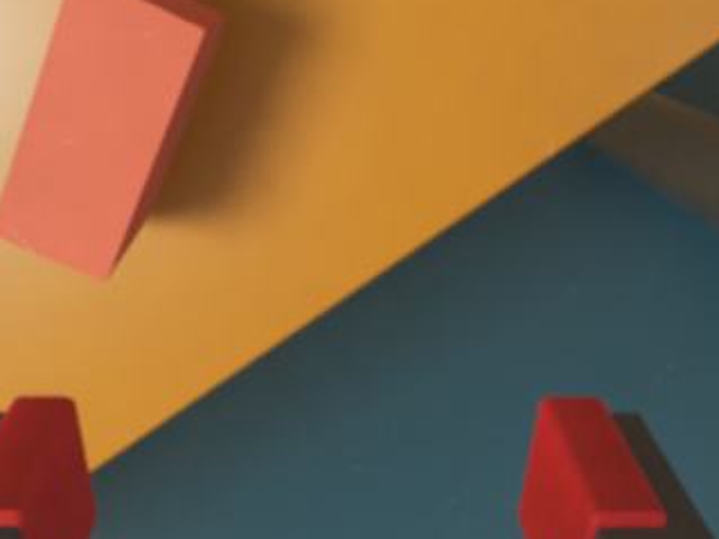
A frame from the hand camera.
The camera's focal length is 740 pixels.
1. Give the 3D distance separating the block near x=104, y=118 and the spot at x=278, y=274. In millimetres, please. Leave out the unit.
111
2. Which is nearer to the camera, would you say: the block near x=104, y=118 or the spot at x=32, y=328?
block near x=104, y=118
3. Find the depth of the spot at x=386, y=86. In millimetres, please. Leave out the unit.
287
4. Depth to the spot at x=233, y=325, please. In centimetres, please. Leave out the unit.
32.2
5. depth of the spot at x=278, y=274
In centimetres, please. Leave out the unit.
31.4
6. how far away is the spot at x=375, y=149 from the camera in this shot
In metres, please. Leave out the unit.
0.296
